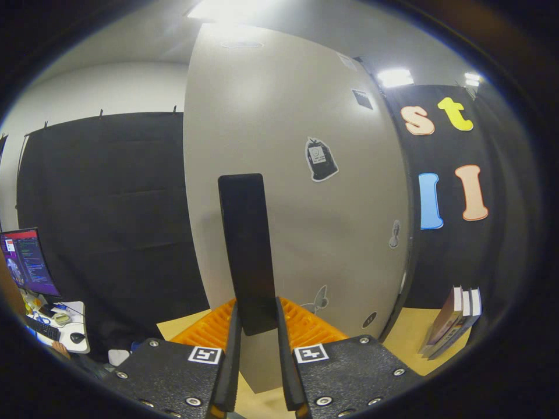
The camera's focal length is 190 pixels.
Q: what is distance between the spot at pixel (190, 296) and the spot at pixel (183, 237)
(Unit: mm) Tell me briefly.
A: Around 450 millimetres.
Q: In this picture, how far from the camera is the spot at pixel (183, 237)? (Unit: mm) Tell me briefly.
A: Looks like 1034 millimetres.
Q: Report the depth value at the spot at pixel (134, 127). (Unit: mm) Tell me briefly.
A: 861 millimetres from the camera.
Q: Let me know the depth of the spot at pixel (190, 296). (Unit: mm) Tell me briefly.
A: Somewhere near 1001 millimetres.
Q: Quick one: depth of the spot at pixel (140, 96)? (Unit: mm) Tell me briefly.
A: Maybe 886 millimetres.
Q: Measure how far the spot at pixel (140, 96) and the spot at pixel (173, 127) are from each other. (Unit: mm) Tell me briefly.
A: It comes to 484 millimetres.
